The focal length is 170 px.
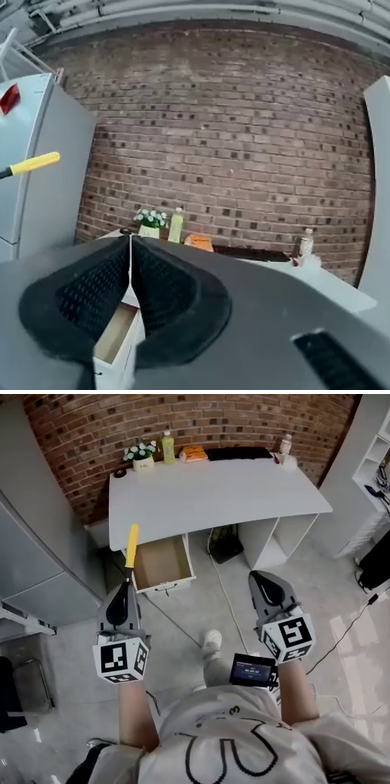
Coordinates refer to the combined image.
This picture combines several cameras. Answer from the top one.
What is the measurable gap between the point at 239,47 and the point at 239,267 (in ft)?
5.044

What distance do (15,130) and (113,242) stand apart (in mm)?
884

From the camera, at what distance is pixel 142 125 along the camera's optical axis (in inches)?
42.61

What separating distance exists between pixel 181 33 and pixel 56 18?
4.141 feet

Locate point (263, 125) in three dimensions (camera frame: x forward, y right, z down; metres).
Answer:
(1.100, 0.466, -0.425)

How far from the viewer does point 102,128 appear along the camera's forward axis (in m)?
1.075

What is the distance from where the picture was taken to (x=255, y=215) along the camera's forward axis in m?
1.119

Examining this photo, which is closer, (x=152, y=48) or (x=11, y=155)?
(x=11, y=155)

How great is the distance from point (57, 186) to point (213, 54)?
4.652ft

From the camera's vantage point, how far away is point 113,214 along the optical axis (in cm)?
110.0

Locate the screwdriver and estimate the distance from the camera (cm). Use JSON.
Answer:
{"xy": [29, 163], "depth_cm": 19.8}

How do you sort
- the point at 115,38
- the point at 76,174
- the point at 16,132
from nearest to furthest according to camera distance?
the point at 16,132 < the point at 76,174 < the point at 115,38

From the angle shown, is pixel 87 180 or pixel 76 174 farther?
pixel 87 180

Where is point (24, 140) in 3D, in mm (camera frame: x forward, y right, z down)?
(471, -711, -206)

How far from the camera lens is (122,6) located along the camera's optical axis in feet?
2.571

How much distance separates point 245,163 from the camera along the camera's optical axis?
3.634 ft

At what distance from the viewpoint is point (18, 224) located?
518 millimetres

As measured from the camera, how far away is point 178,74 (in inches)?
42.21
